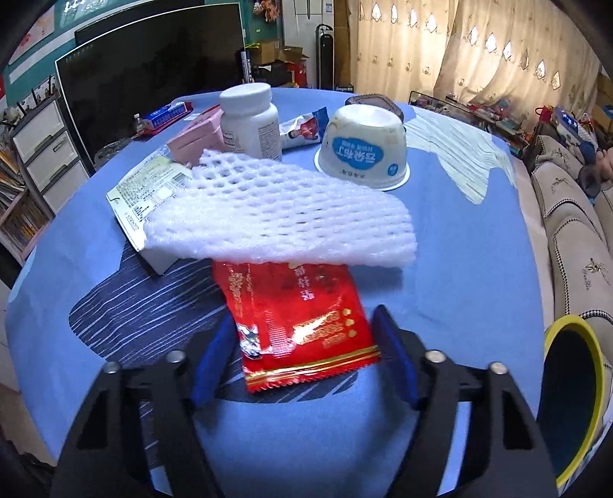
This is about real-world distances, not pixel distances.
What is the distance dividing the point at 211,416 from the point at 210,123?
21.2cm

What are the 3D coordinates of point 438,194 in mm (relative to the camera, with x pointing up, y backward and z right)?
(51, -188, 123)

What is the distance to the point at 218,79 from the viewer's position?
146.3cm

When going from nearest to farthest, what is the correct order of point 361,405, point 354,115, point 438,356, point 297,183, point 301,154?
point 438,356
point 361,405
point 297,183
point 354,115
point 301,154

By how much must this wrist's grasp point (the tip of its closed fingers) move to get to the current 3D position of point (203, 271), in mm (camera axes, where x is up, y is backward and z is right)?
(23, -20, -69)

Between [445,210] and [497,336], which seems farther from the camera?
[445,210]

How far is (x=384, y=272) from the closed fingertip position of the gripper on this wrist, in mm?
56

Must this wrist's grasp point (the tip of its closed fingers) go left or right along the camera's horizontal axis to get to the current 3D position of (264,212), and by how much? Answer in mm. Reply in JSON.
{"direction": "left", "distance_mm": 22}

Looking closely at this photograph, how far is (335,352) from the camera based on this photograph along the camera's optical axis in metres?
0.11

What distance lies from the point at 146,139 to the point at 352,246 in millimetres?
418

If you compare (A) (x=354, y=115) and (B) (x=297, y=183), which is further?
(A) (x=354, y=115)

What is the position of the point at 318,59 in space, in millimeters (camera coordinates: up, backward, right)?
(1856, -1735, 137)

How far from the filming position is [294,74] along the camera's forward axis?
1.80 metres

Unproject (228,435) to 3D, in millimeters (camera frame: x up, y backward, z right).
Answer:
(-94, -88, -39)

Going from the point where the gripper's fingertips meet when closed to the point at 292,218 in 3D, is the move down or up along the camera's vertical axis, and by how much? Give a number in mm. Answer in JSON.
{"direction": "up", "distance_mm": 53}

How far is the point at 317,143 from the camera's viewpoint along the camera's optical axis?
24.1cm

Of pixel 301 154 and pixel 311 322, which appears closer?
pixel 311 322

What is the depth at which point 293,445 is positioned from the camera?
86mm

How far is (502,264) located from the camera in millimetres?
139

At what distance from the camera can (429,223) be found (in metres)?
0.17

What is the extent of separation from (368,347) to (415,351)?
0.04m

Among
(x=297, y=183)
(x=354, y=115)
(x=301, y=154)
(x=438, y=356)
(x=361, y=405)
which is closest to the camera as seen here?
(x=438, y=356)

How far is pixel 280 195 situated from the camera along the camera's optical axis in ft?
0.43

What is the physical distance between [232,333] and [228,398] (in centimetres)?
3.8

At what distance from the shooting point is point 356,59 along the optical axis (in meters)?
1.99

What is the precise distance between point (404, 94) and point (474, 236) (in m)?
2.74

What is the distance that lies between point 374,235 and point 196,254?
9.3 centimetres
